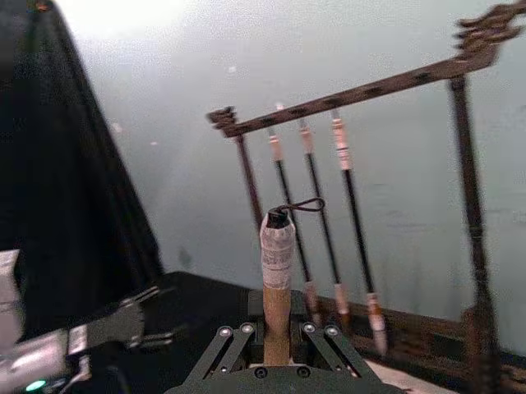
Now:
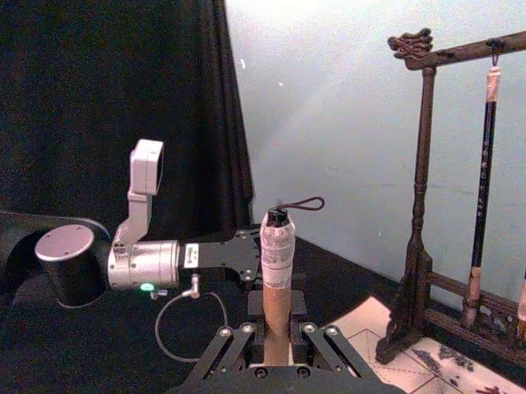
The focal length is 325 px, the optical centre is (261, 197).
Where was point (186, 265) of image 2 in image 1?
[72, 351]
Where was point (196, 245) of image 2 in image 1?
[83, 327]
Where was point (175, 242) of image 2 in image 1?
[59, 331]
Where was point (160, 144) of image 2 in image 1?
[14, 252]
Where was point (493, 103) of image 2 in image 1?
[278, 161]
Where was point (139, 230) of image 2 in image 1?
[9, 336]
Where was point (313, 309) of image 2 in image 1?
hidden
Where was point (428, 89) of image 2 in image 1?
[241, 152]
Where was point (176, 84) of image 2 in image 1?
[52, 160]
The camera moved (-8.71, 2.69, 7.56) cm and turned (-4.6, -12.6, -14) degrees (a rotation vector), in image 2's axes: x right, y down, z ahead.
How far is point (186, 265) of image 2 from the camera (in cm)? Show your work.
Same point in image 1: (72, 351)
Lens distortion: small
Corrected for the turn = (72, 351) rotated by (4.6, 12.6, 14) degrees = (137, 271)
Shift in x = 137 - 186 = -49 px
Pixels from centre = 137 - 261 = -124 px
Depth = (focal length * move right - pixels from centre * move ahead) / shift = (325 * (-8.71) - (-124) * 7.56) / (-49) = (-2830.75 - (-937.44)) / (-49) = -1893.31 / (-49) = 38.6 cm
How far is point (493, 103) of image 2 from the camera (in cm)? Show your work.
Same point in image 1: (278, 161)
Lens distortion: small
Corrected for the turn = (278, 161) rotated by (4.6, 12.6, 14) degrees = (364, 147)
Shift in x = 364 - 493 = -129 px
Pixels from centre = 364 - 261 = 103 px
Depth = (focal length * move right - pixels from centre * move ahead) / shift = (325 * (-8.71) - 103 * 7.56) / (-129) = (-2830.75 - 778.68) / (-129) = -3609.43 / (-129) = 28.0 cm
